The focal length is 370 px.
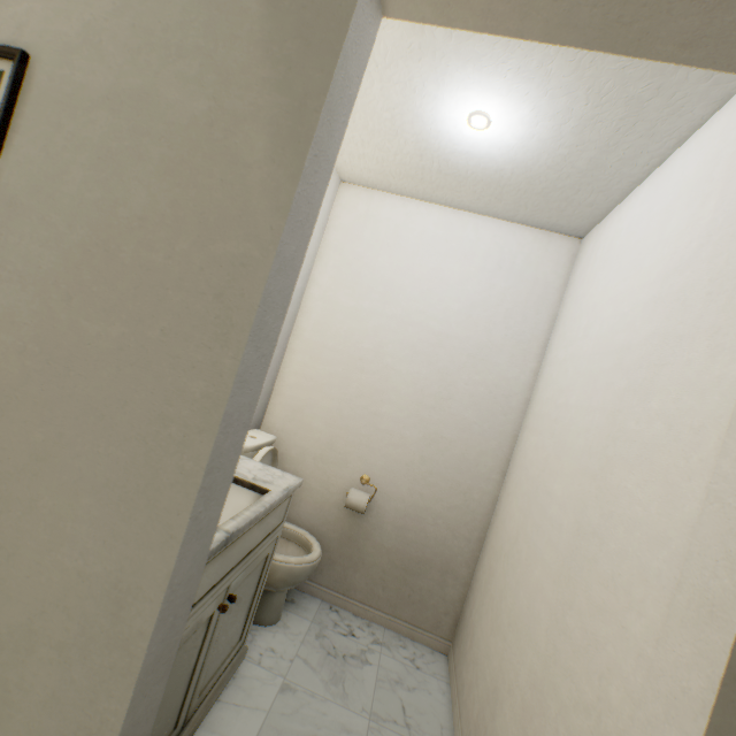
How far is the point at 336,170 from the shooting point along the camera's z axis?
7.33ft

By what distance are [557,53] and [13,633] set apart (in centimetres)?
193

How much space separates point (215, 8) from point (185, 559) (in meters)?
0.99

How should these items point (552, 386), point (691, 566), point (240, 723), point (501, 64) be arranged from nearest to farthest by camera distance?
point (691, 566), point (501, 64), point (240, 723), point (552, 386)

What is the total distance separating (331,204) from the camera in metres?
2.33

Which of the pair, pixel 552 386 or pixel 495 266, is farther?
pixel 495 266

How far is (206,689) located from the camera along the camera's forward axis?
1.33 meters

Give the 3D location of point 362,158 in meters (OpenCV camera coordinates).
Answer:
(-0.03, -1.15, 2.01)

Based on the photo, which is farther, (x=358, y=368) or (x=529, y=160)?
(x=358, y=368)

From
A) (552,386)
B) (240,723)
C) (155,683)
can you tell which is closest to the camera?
(155,683)

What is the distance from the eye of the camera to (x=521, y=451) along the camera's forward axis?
1.96 metres

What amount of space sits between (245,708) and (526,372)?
2.03 meters

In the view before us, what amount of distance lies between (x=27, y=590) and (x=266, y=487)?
0.82 meters

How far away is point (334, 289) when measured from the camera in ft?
7.63

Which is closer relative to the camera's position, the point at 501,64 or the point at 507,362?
the point at 501,64

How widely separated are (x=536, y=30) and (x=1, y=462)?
4.17ft

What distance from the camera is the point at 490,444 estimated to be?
84.0 inches

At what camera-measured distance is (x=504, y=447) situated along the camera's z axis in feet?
6.95

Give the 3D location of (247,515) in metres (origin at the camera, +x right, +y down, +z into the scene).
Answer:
(-0.39, 0.47, 1.18)

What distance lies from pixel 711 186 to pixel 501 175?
0.90 m

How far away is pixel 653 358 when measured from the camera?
1050 mm

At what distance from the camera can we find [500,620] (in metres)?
1.52

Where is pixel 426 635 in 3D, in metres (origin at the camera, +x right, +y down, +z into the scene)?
(0.34, 1.55, 2.13)
